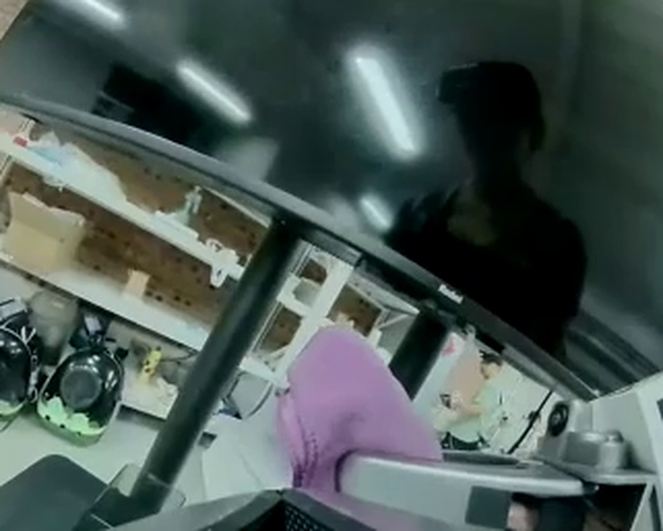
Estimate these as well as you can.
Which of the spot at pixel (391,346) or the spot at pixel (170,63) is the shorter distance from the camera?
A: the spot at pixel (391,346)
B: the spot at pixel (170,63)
B: the spot at pixel (170,63)
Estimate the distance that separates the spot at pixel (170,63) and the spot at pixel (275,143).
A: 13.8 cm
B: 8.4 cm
A: 13.8 cm
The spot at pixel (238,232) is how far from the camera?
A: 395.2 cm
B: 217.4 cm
B: 217.4 cm
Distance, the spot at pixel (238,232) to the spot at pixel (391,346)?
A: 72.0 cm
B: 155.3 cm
B: 155.3 cm
